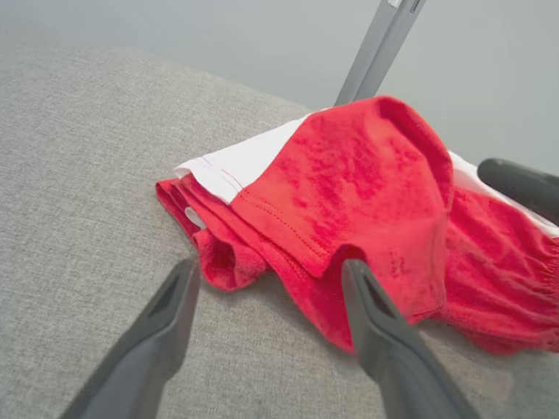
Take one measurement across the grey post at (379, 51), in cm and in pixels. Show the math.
Physical span: about 6.7 cm
Edges: (362, 42), (393, 59)
Span in pixels = sqrt((393 - 362)^2 + (59 - 42)^2) = 35 px
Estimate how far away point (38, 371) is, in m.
0.131
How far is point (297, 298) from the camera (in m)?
0.168
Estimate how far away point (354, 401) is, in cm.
16.2
